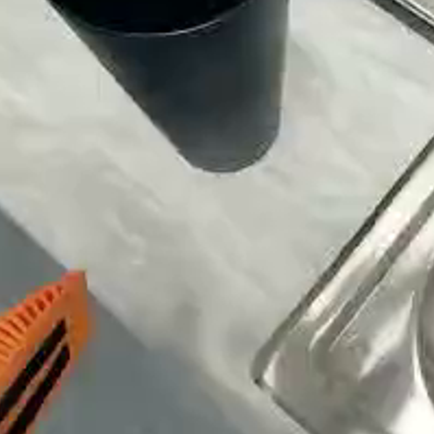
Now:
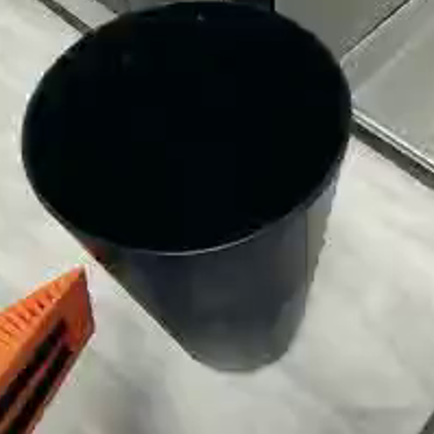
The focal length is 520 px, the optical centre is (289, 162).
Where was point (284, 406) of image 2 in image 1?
[263, 196]
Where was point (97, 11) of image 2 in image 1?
out of view
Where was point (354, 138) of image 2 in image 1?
out of view
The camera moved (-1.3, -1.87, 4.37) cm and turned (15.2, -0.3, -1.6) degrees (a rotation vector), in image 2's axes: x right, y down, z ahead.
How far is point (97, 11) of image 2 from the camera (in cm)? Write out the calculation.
Same point in image 1: out of view, so can't triangulate
Depth ≈ 33.7 cm
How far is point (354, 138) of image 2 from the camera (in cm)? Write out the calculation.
Same point in image 1: out of view, so can't triangulate
Depth ≈ 33.9 cm
